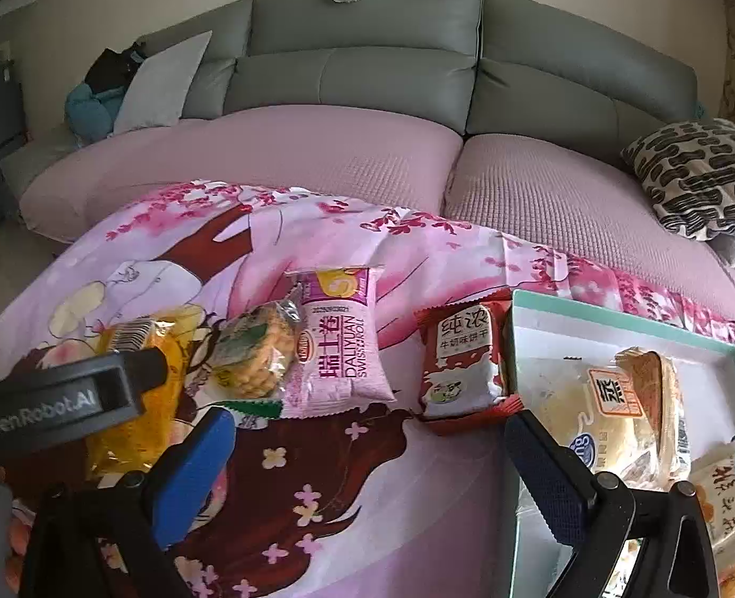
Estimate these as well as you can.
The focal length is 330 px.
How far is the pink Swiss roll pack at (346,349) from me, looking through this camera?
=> About 16.0 cm.
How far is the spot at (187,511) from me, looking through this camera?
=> About 6.4 cm.
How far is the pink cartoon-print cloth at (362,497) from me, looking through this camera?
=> About 13.1 cm.
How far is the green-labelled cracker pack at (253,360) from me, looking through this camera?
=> About 14.5 cm.
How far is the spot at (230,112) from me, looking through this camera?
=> About 90.1 cm.
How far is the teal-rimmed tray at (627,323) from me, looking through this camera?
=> About 18.4 cm.
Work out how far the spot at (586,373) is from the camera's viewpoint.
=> About 12.4 cm.
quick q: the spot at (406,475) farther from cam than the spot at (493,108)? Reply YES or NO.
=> NO.
